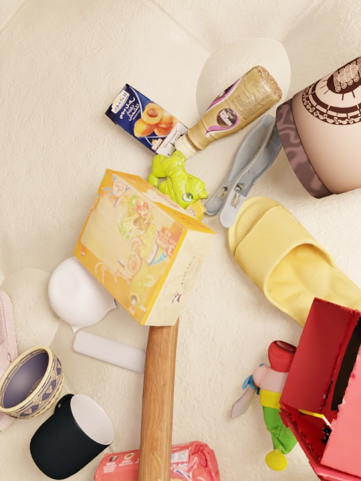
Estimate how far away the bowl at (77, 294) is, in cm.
94.2
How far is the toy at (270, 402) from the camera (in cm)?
73.0
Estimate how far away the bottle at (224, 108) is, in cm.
87.5
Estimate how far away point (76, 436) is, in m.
0.84
